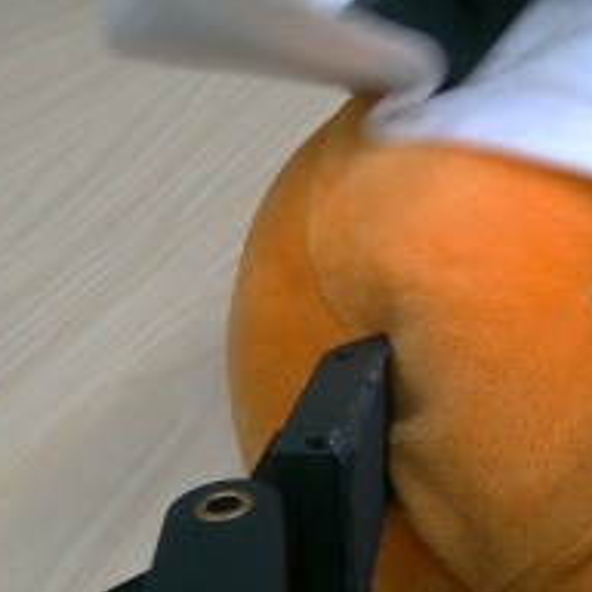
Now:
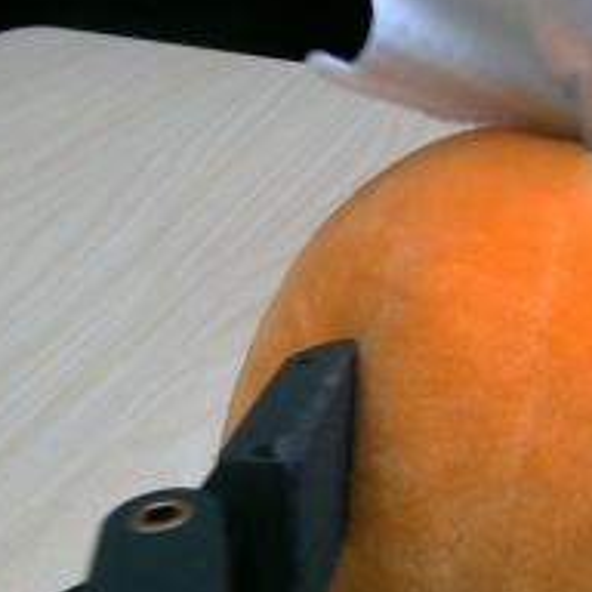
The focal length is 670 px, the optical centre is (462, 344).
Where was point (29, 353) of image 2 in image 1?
[31, 289]
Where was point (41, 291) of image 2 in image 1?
[46, 228]
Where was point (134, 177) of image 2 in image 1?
[144, 116]
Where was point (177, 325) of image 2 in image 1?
[182, 262]
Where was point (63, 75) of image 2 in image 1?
[77, 17]
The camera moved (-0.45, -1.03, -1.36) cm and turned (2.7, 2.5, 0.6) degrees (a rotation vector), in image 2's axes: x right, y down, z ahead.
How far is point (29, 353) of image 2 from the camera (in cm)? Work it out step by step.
Match in image 1: (31, 289)
Lens distortion: small
Corrected for the turn = (31, 289) rotated by (-2.7, -2.5, -0.6) degrees = (-11, 324)
Disparity in x = -11 - 29 = -40 px
Pixels from centre = -11 - 462 = -473 px
Depth = (focal length × move right - pixels from centre × move ahead) / disparity = (670 × (-0.45) - (-473) × (-1.36)) / (-40) = (-301.5 - 643.28) / (-40) = -944.78 / (-40) = 23.6 cm
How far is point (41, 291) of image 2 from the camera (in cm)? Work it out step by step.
Match in image 1: (46, 228)
Lens distortion: small
Corrected for the turn = (46, 228) rotated by (-2.7, -2.5, -0.6) degrees = (6, 262)
Disparity in x = 6 - 41 = -35 px
Pixels from centre = 6 - 462 = -456 px
Depth = (focal length × move right - pixels from centre × move ahead) / disparity = (670 × (-0.45) - (-456) × (-1.36)) / (-35) = (-301.5 - 620.16) / (-35) = -921.66 / (-35) = 26.3 cm
